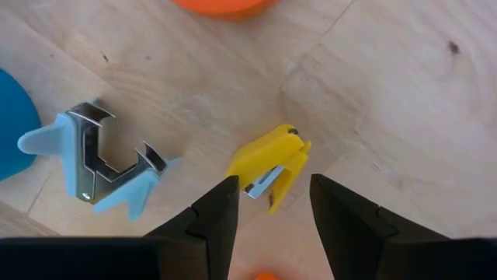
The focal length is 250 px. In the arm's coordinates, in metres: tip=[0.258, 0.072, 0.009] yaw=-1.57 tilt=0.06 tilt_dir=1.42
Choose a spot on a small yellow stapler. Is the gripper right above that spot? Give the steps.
Small yellow stapler: pixel (269, 168)
Going straight down, the gripper lands at: (273, 175)
Error right in the picture ≈ -0.002 m
Error up in the picture ≈ 0.005 m
Picture right, in the arm's axes = (cos(yaw), sin(yaw)) = (cos(-1.57), sin(-1.57)) = (0.001, -1.000)
Picture up, in the arm's axes = (-sin(yaw), cos(yaw)) = (1.000, 0.001)
Move = error right × picture right + error up × picture up = -0.002 × (0.001, -1.000) + 0.005 × (1.000, 0.001) = (0.005, 0.002) m
Target = tip + move = (0.258, 0.072) + (0.005, 0.002) = (0.263, 0.074) m
Distance to move = √(0.005² + 0.002²) = 0.005 m
Lined up (within 0.02 m)? 0.005 < 0.02, so yes
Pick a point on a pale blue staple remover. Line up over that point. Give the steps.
Pale blue staple remover: pixel (97, 159)
Going straight down, the gripper lands at: (273, 175)
Error right in the picture ≈ -0.080 m
Error up in the picture ≈ 0.007 m
Picture right, in the arm's axes = (cos(yaw), sin(yaw)) = (cos(-1.57), sin(-1.57)) = (0.001, -1.000)
Picture up, in the arm's axes = (-sin(yaw), cos(yaw)) = (1.000, 0.001)
Move = error right × picture right + error up × picture up = -0.080 × (0.001, -1.000) + 0.007 × (1.000, 0.001) = (0.007, 0.080) m
Target = tip + move = (0.258, 0.072) + (0.007, 0.080) = (0.265, 0.152) m
Distance to move = √(0.007² + 0.080²) = 0.080 m
Already lined up (within 0.02 m)? 0.080 ≥ 0.02, so no
